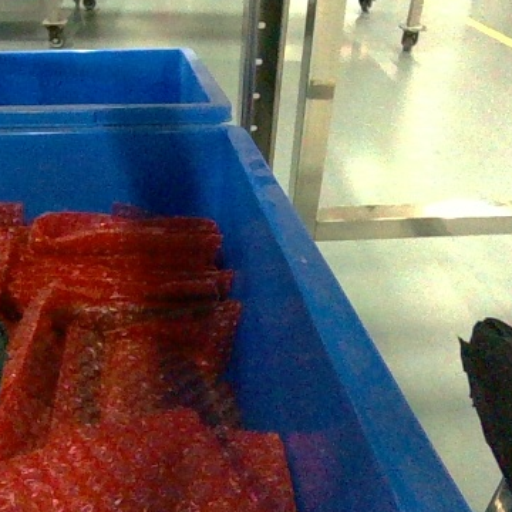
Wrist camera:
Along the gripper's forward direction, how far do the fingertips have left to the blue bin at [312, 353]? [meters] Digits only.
0.079
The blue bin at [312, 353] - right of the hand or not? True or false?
true
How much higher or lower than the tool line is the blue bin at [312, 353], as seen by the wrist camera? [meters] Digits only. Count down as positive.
+0.082
